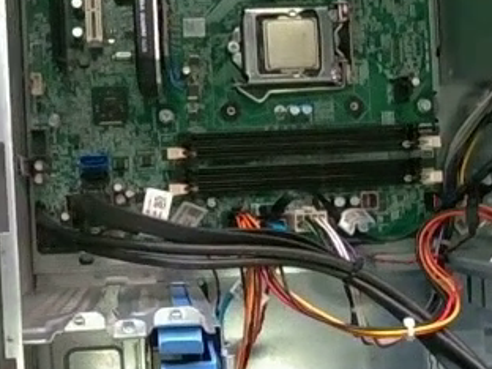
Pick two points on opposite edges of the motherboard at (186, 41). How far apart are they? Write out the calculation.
Physical span ≈ 24.8 cm
Opposite edges: (24, 41), (431, 41)
Span in the image = 431 − 24 = 407 px
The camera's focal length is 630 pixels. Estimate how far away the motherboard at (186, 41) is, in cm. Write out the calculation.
Distance from the camera = focal length × physical span / span in the image = 630 × 24.8 / 407 = 38.4 cm
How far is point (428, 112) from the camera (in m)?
0.38
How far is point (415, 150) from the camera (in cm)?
37.9
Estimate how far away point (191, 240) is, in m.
0.30
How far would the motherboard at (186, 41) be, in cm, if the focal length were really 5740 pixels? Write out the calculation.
Distance from the camera = focal length × physical span / span in the image = 5740 × 24.8 / 407 = 349.8 cm
